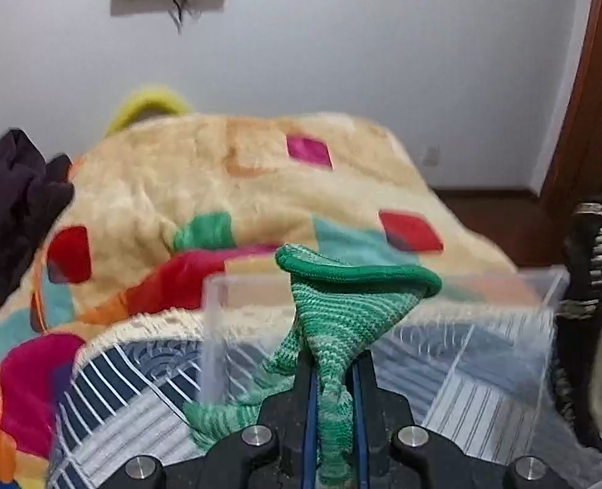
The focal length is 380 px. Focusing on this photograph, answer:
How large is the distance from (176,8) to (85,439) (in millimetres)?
1374

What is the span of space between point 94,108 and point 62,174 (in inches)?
30.37

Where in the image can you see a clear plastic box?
(220, 337)

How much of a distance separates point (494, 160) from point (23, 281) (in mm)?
2149

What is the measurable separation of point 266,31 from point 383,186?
94.1 cm

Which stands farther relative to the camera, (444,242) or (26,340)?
(444,242)

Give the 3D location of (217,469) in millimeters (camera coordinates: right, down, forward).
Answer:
(-17, 44, 64)

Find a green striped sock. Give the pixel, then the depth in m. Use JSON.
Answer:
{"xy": [337, 312], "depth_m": 0.116}

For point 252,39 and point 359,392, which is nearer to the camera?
point 359,392

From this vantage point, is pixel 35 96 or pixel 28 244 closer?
pixel 28 244

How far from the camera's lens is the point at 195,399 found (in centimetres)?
21.3

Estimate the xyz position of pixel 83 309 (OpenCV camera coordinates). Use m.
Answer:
(-0.299, 0.083, 0.453)

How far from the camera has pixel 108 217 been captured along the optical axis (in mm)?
517

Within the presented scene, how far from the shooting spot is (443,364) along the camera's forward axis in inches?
9.93

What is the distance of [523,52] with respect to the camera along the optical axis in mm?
1547

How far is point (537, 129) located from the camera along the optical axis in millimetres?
1860

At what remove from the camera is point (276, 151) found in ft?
2.189

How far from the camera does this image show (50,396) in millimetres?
331

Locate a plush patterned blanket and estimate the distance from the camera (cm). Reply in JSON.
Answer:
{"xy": [213, 189], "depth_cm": 58.7}

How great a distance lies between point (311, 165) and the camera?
66.0 cm
